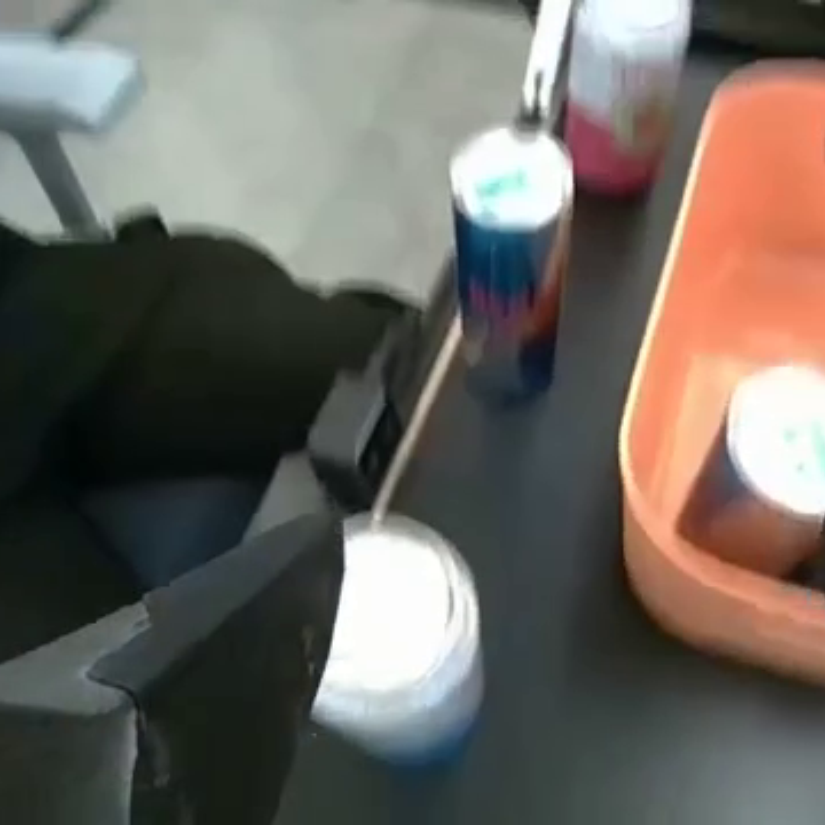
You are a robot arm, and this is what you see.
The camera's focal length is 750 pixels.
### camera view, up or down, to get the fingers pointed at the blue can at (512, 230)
Up, toward the blue can at (512, 230).

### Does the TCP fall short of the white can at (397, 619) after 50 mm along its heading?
Yes.

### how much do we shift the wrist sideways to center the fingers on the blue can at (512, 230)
That's 9 mm left.

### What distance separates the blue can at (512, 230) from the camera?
It's 310 mm away.

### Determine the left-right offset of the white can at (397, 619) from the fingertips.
It comes to 44 mm left.

